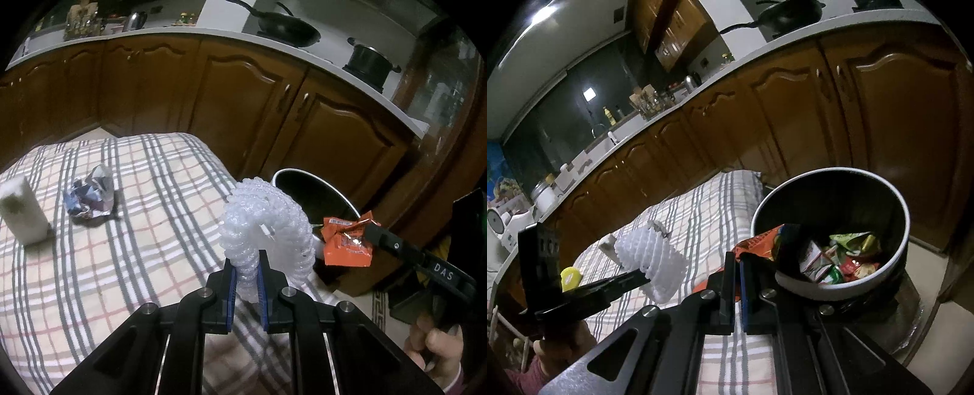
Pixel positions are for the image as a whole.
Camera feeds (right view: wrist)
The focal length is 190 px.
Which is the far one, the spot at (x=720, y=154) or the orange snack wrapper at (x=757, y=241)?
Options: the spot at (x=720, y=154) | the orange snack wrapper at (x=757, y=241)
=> the spot at (x=720, y=154)
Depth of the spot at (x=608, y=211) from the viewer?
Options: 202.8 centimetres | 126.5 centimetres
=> 126.5 centimetres
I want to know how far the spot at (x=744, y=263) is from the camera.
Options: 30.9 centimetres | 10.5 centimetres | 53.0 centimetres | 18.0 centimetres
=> 10.5 centimetres
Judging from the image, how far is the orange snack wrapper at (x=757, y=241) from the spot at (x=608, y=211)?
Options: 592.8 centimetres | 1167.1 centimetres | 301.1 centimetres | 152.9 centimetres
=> 152.9 centimetres
